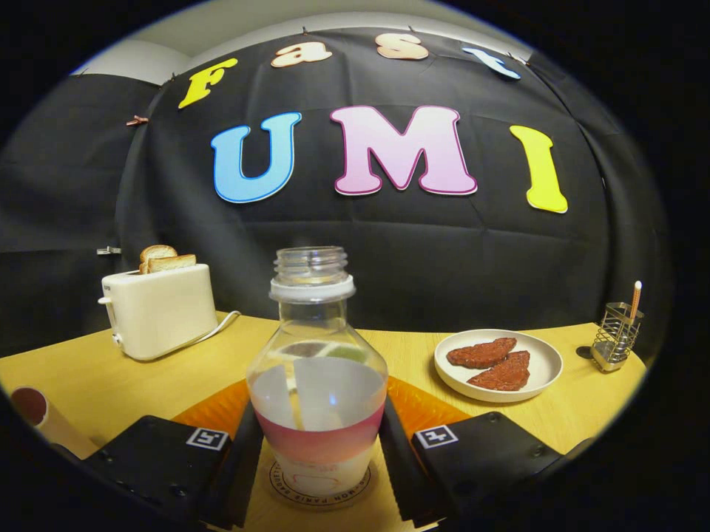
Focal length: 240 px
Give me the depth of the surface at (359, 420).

roughly 78 millimetres

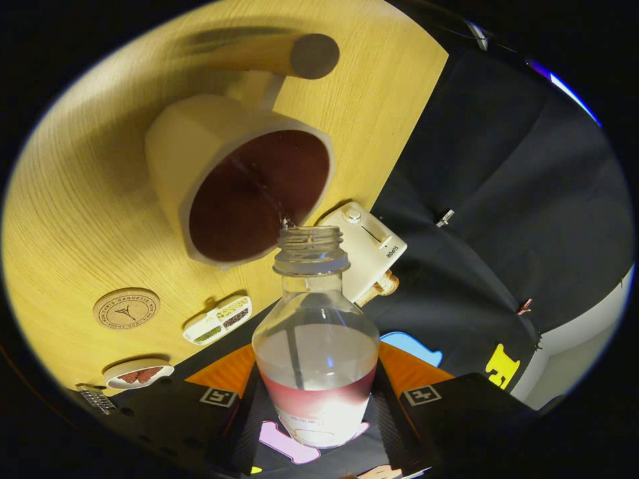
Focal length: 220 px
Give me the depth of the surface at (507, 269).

roughly 845 millimetres

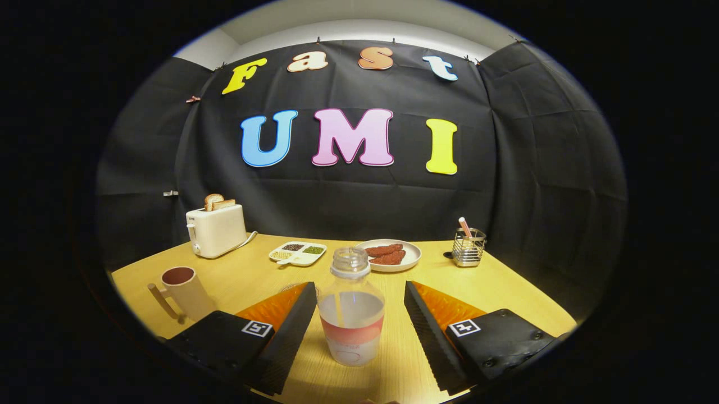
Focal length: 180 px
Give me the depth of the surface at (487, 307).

roughly 236 millimetres

